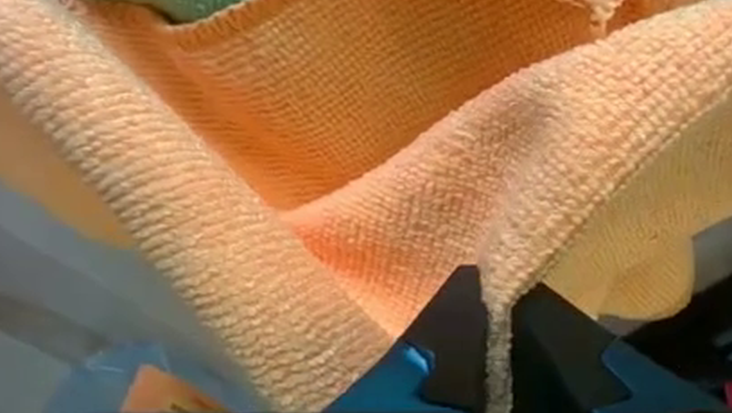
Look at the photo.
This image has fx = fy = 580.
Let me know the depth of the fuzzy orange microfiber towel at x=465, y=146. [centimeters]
10.7 centimeters
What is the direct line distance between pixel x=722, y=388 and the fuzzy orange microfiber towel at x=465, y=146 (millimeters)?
182 millimeters
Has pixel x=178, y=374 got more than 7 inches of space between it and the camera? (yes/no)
yes
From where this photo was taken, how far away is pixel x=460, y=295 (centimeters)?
8.9 centimeters
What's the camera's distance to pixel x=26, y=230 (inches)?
8.3 inches
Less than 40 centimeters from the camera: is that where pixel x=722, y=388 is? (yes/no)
yes
